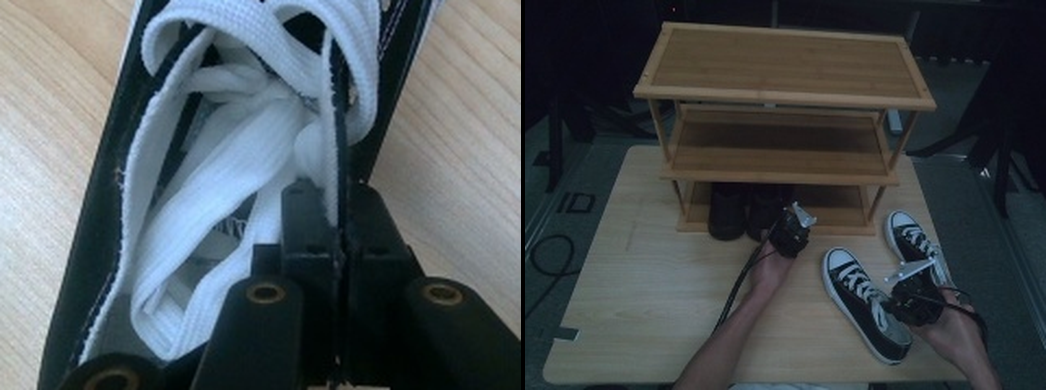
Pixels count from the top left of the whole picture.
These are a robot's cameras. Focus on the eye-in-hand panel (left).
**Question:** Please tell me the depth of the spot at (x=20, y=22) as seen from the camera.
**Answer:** 16.5 cm or so.

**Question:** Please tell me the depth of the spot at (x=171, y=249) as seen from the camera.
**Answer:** 12.0 cm or so.

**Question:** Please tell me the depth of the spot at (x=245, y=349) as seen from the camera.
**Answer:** 6.1 cm or so.

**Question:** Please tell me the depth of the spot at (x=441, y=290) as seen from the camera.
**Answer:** 7.4 cm or so.

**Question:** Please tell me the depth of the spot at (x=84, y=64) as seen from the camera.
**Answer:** 16.3 cm or so.

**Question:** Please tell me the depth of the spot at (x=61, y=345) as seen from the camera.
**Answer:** 12.5 cm or so.

